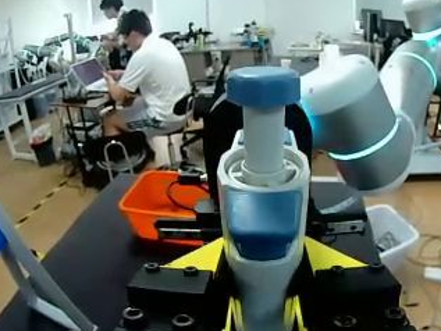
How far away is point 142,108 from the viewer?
2039mm

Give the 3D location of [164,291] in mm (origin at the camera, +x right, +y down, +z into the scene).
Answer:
(-17, 38, 83)

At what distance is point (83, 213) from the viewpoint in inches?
27.72

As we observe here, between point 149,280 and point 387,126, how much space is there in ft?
1.006

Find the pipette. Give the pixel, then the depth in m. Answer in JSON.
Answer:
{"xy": [261, 200], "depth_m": 0.079}

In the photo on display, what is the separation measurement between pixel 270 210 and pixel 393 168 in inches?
11.45

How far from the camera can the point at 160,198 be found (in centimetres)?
72.0

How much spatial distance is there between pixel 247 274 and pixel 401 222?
1438mm

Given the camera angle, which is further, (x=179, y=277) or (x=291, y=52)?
(x=291, y=52)

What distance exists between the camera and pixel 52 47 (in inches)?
93.40

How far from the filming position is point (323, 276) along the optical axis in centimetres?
8.6

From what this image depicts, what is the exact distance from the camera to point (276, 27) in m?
4.659

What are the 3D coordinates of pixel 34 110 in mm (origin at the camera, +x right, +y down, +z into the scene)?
(-3196, -803, 4231)

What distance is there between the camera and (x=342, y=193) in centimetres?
68.8

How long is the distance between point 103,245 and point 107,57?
281.1 cm

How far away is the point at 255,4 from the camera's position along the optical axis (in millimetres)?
4461

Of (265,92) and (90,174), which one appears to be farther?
(90,174)

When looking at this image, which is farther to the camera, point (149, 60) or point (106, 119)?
point (106, 119)
